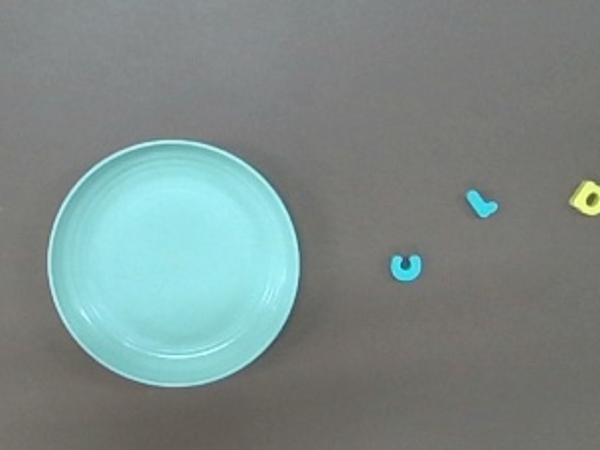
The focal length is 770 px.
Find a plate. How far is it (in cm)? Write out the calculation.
Pixel: (172, 247)
Edge pixels: (48, 263), (299, 263)
Size in the image = 299 - 48 = 251 px
True size ≈ 19.8 cm
Distance = focal length · true size / size in the image = 770 · 19.8 / 251 = 60.7 cm
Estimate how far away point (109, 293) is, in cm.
62.5
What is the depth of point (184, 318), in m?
0.628
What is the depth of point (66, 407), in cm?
64.8
